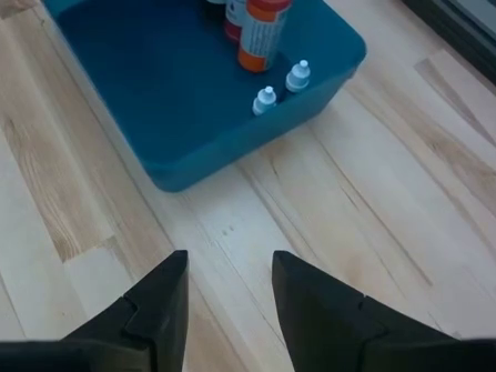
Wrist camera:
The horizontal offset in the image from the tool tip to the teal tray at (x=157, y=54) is 4.9 centimeters left.
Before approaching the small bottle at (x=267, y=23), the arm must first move 4.5 centimeters right and 8.7 centimeters up.
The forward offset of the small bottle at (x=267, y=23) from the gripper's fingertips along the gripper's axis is 21.6 centimeters.
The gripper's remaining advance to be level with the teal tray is 27.4 centimeters.
